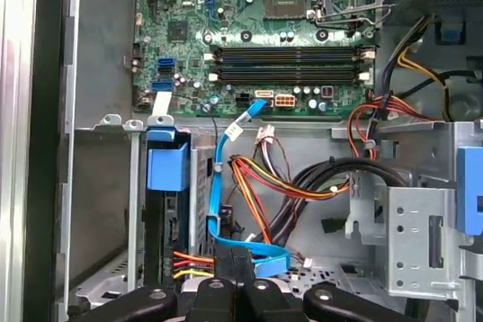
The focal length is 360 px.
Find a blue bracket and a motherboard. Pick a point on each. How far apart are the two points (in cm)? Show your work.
Blue bracket: pixel (475, 161), depth ≈ 18.3 cm
Motherboard: pixel (257, 4), depth ≈ 36.2 cm
Offset in the image plane ≈ 16.8 cm
Depth offset = 36.2 − 18.3 = 17.9 cm
Distance = √(offset in the image plane² + depth offset²) = √(16.8² + 17.9²) = 24.5 cm
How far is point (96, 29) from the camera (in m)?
0.310
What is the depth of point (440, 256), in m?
0.192
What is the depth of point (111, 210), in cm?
33.8
